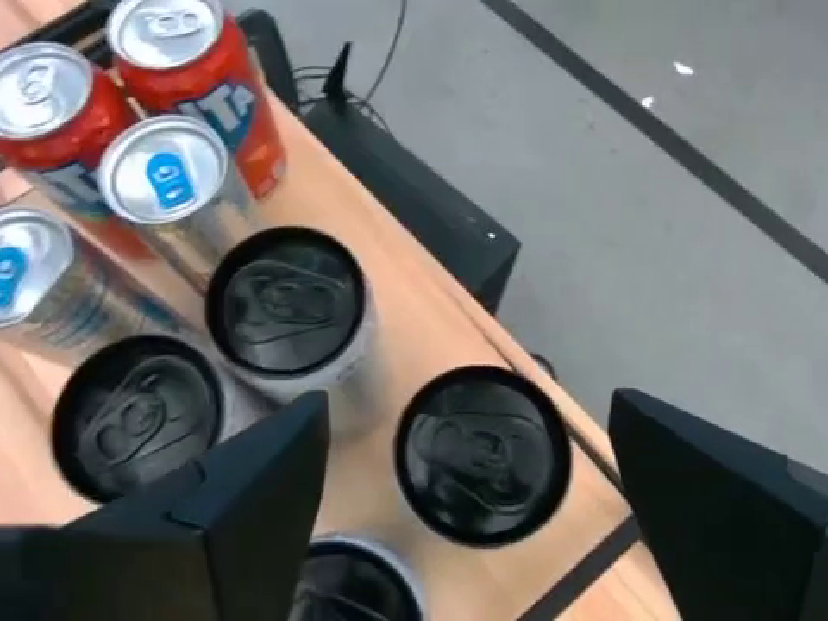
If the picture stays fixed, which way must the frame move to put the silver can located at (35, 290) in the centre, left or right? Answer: Left.
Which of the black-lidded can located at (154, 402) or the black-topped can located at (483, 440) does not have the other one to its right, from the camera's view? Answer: The black-topped can.
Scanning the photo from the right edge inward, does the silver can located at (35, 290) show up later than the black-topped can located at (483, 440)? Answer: Yes.
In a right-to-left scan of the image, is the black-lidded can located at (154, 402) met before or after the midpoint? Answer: After.
